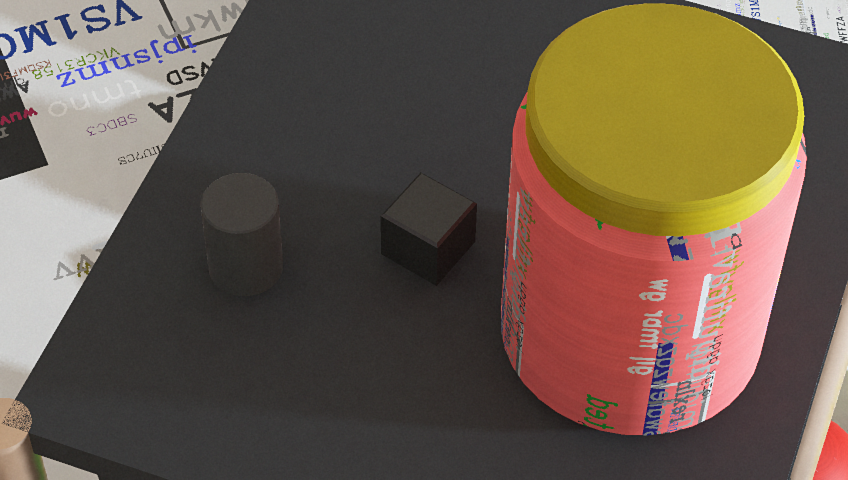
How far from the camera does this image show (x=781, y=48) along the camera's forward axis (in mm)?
759

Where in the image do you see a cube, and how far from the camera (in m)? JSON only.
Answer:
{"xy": [428, 228], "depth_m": 0.677}

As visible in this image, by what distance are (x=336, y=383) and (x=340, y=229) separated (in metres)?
0.063

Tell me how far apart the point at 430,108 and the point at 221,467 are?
165 millimetres

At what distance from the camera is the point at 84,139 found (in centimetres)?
130.3

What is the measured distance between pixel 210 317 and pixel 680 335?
0.166 metres

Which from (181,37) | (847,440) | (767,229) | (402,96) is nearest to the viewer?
(767,229)

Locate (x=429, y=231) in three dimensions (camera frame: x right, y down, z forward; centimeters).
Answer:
(0.2, -0.3, 67.6)

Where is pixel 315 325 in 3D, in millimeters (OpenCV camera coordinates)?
(-36, 28, 681)

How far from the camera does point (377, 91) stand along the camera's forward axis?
74.4 cm

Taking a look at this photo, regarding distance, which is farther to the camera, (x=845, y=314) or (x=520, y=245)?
(x=845, y=314)

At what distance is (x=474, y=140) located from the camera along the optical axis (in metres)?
0.730

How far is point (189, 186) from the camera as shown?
28.21 inches

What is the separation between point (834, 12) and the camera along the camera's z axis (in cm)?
137.5

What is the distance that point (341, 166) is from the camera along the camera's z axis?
0.723 meters

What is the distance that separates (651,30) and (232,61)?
0.204m

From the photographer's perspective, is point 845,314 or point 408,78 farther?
point 845,314

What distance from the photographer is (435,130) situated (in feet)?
2.405
